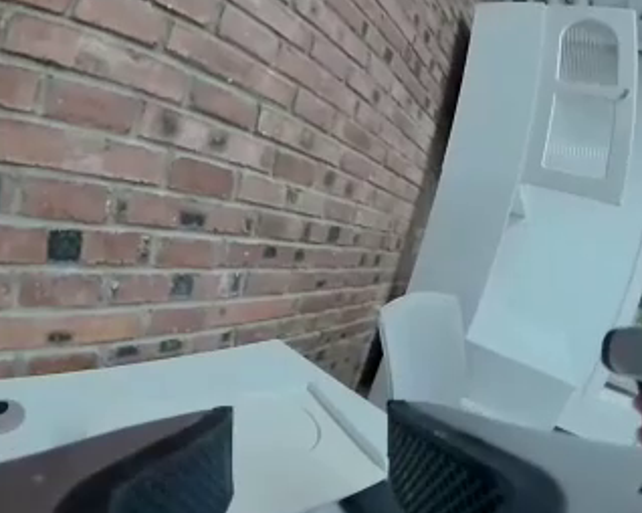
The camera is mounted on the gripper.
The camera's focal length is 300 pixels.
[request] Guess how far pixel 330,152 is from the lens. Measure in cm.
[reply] 62.8 cm.
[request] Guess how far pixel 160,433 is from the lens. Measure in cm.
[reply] 6.7 cm.
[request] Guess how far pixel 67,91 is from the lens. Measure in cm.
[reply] 25.9 cm.
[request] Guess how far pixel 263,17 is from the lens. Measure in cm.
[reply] 41.0 cm.
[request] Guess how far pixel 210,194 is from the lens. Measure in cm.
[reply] 45.1 cm.
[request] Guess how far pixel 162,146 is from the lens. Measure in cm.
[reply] 37.1 cm.
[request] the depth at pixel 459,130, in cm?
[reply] 92.6 cm.
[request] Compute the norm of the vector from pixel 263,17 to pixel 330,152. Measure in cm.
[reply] 29.3 cm.
